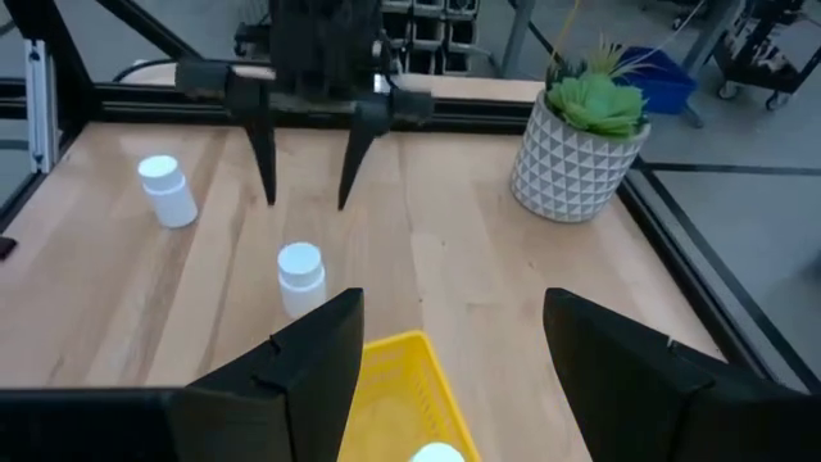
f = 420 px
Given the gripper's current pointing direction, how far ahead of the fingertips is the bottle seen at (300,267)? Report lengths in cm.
21.3 cm
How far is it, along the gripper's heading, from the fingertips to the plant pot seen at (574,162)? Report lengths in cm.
35.6 cm
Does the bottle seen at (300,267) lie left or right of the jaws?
left
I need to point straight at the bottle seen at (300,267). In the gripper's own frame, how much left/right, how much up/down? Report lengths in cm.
10.3 cm left / 8.9 cm down
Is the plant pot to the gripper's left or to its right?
right
